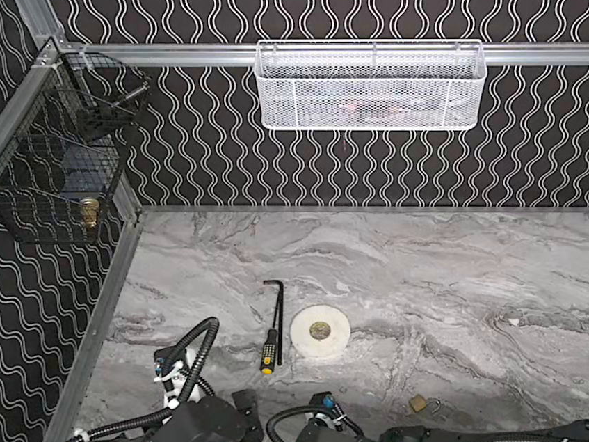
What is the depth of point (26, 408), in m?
0.873
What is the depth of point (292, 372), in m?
0.963
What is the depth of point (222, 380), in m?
0.955
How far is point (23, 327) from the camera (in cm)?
86.4
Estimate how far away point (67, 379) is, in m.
1.005
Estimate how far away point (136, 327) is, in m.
1.024
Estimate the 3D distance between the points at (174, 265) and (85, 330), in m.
0.220
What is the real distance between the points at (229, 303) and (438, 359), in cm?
43.5
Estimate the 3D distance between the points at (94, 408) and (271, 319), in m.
0.349
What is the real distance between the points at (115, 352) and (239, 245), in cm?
33.4
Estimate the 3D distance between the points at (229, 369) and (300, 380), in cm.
13.3
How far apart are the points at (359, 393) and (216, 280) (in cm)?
39.4
